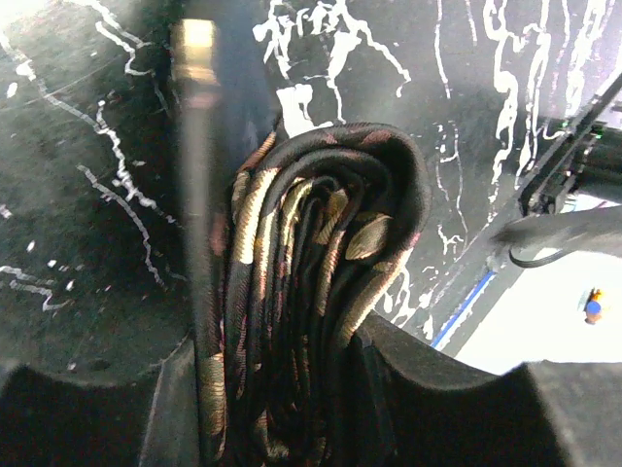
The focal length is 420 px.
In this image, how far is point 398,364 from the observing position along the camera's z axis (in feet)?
0.246

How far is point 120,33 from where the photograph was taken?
0.105 m

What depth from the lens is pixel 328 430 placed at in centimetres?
9.8

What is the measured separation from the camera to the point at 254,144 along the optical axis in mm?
140

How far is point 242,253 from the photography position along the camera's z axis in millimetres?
97

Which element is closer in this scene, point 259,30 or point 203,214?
point 203,214

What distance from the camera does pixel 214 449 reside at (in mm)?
79

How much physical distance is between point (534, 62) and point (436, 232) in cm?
12.5

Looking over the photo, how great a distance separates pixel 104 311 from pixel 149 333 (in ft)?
0.067

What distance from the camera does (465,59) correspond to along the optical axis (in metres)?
0.219

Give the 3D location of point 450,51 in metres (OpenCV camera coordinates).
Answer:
(0.067, -0.088, 0.208)

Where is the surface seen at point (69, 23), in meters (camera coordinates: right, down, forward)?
(-0.058, -0.050, 0.096)

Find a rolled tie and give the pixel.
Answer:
(320,263)

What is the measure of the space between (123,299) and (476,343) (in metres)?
0.371

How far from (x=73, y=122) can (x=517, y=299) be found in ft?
1.518

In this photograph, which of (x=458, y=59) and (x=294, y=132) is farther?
(x=458, y=59)

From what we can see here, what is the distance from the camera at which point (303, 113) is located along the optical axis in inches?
6.21

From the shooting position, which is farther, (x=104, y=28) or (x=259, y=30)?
(x=259, y=30)
